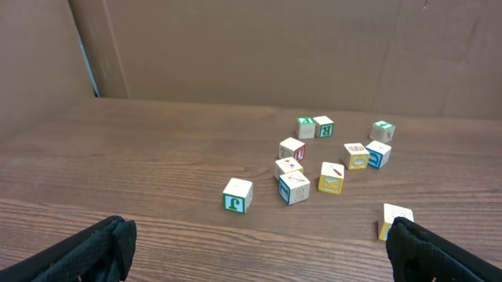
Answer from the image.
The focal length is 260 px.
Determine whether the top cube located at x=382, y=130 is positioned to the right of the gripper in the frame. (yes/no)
yes

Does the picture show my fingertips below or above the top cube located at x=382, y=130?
The fingertips appear below the top cube located at x=382, y=130 in the picture.

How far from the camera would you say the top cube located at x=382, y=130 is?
Close to 45.8 centimeters.

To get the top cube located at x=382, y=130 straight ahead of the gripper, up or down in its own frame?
Shift down.

